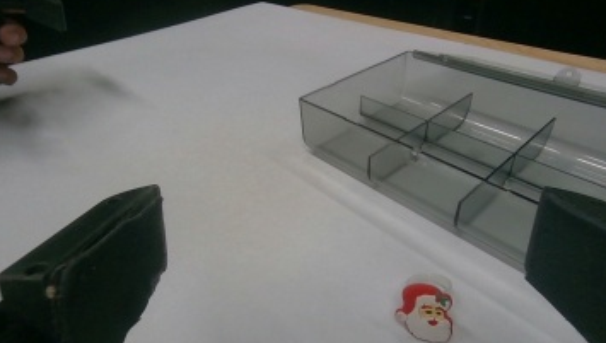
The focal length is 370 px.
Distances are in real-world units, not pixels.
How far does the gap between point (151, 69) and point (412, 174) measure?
0.35 m

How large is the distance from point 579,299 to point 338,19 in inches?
21.38

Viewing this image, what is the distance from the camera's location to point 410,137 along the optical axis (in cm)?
24.0

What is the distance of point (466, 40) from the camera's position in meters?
0.46

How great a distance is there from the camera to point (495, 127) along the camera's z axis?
27.4 centimetres

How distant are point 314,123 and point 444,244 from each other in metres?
0.11

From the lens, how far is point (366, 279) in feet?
0.59

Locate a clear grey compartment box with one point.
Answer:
(475,157)

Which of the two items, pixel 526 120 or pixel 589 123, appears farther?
pixel 526 120

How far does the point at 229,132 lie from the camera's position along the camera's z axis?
0.30 m

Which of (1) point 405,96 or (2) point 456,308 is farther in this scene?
(1) point 405,96

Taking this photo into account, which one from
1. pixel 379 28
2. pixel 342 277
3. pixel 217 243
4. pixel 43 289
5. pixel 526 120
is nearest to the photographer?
pixel 43 289

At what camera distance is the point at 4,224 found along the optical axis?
231mm

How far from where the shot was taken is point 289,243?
20.3cm

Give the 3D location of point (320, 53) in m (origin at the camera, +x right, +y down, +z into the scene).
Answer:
(0.021, -0.140, 0.443)

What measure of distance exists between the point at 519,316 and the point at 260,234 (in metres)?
0.13

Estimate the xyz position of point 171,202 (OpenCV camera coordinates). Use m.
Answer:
(-0.085, 0.020, 0.239)

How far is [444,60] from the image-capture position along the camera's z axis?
0.947ft
